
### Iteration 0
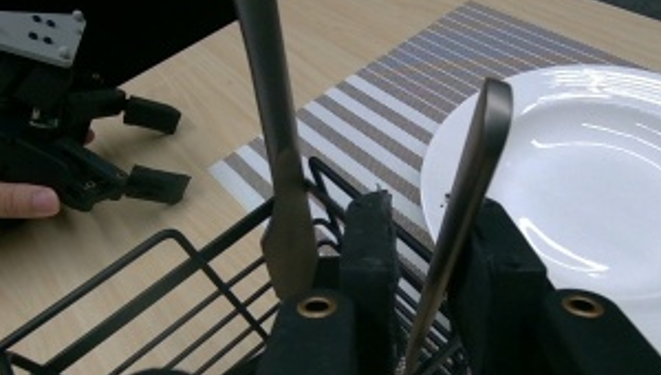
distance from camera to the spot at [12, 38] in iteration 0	28 cm

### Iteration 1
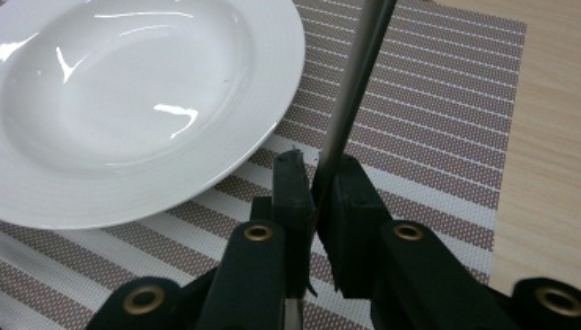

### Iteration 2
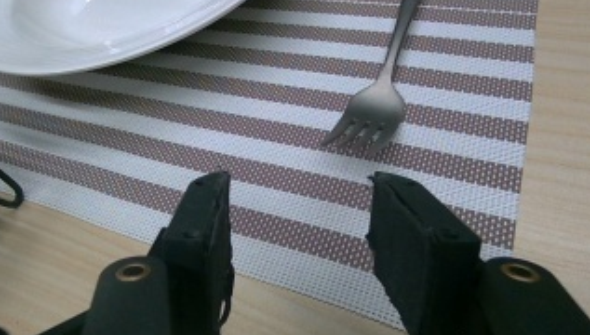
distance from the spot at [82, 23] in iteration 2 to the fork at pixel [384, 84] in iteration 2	19 cm
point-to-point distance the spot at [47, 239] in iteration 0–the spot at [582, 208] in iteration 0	37 cm
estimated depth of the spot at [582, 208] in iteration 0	28 cm
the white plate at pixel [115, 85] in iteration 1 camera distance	22 cm
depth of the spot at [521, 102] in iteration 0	32 cm
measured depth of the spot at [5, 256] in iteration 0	37 cm
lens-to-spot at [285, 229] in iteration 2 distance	15 cm
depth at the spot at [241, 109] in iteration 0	42 cm
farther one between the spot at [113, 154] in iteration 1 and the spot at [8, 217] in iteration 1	the spot at [113, 154] in iteration 1
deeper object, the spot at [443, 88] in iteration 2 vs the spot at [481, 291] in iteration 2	the spot at [443, 88] in iteration 2
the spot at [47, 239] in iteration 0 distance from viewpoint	37 cm
